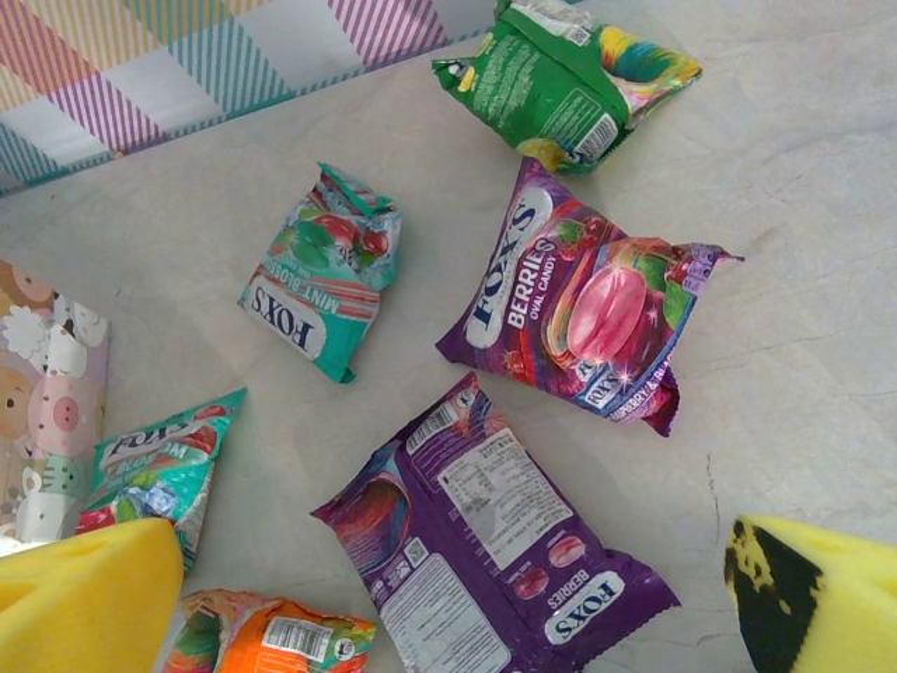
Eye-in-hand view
- Is the TCP nearer the green packet seen at (562, 83) or the berry packet seen at (484, 571)?
- It would be the berry packet.
- how far forward must the claw go to be level with the teal foil candy packet seen at (328, 265)
- 29.2 cm ahead.
- I need to line up with the teal foil candy packet seen at (328, 265). How far sideways?
- Approximately 8.0 cm left.
